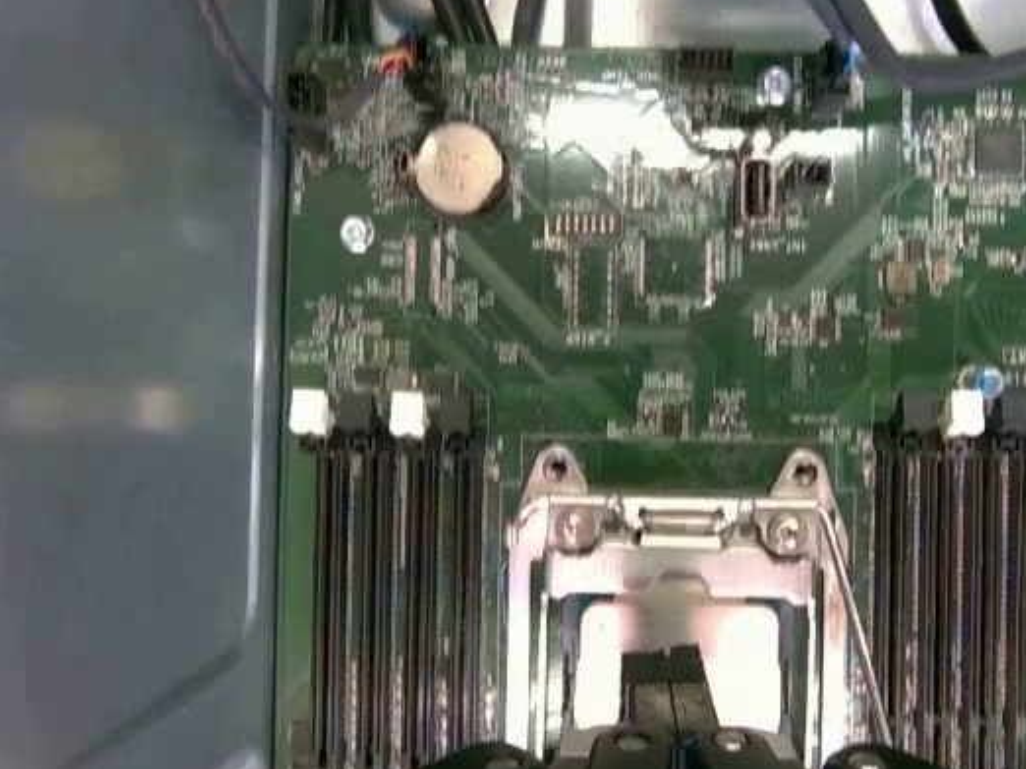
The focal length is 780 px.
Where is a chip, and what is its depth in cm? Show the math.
Location: (997, 144)
Edges: (973, 151), (1023, 151)
Apparent span = 1023 - 973 = 50 px
Real span: about 1.1 cm
Distance from the camera = focal length * real span / apparent span = 780 * 1.1 / 50 = 17.2 cm
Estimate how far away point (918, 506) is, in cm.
17.2
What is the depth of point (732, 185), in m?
0.177
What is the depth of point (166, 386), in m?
0.136
